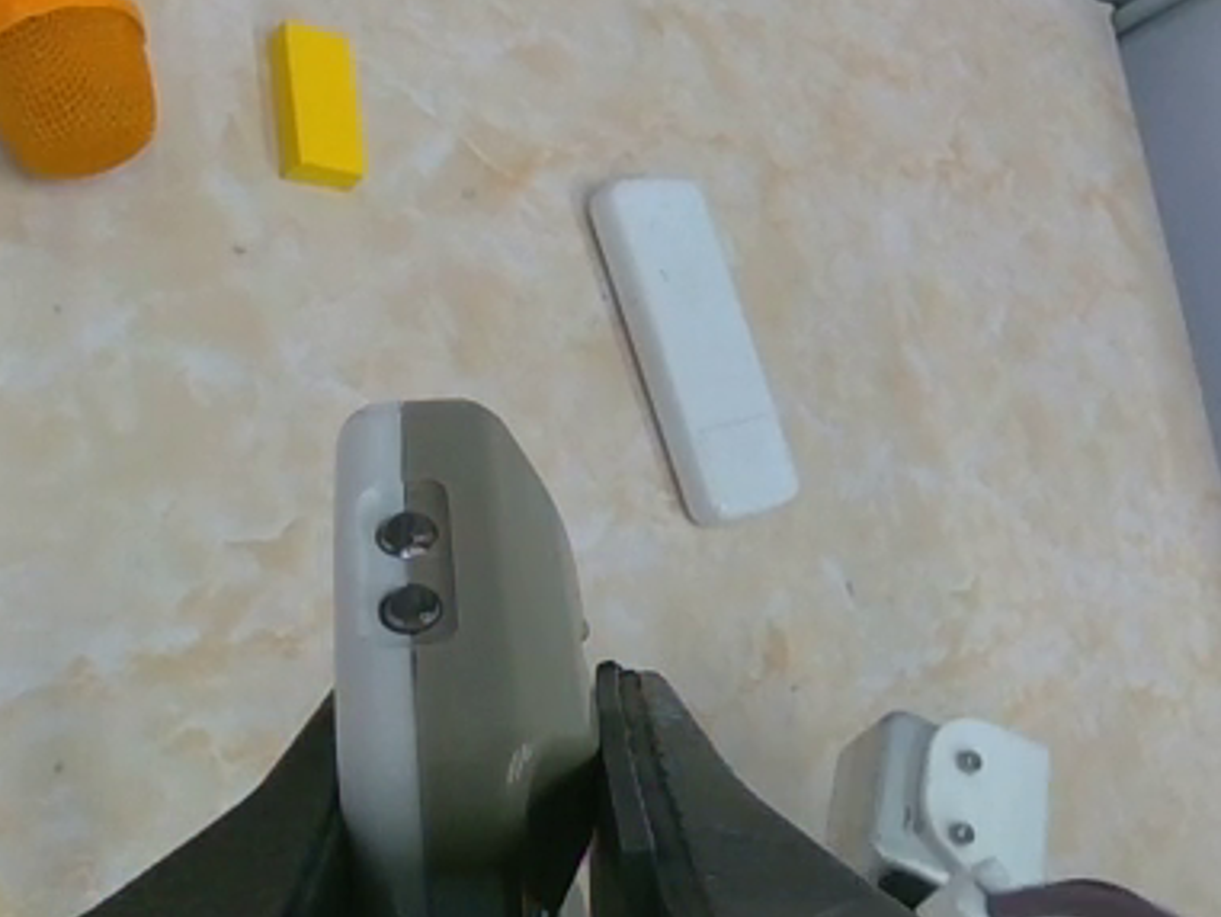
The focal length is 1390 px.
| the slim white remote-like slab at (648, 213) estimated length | 133 mm |
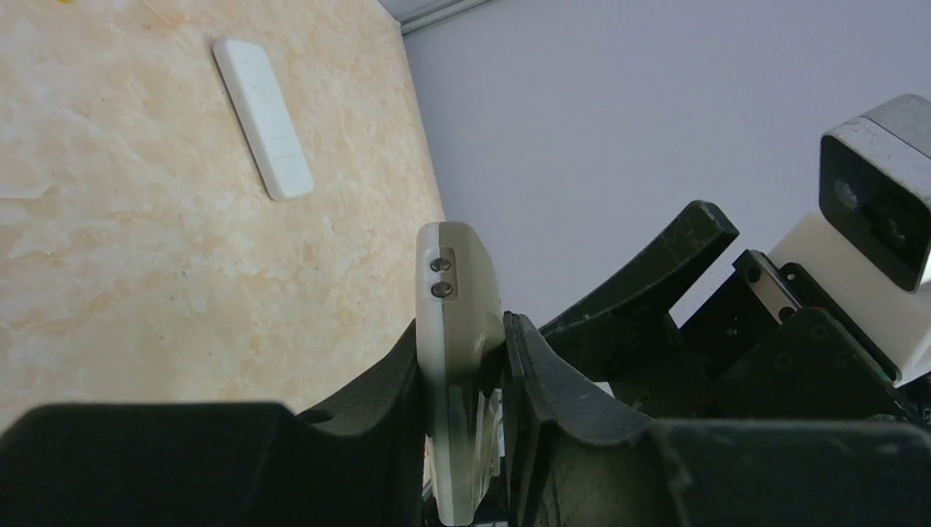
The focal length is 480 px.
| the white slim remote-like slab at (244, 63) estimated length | 132 mm |
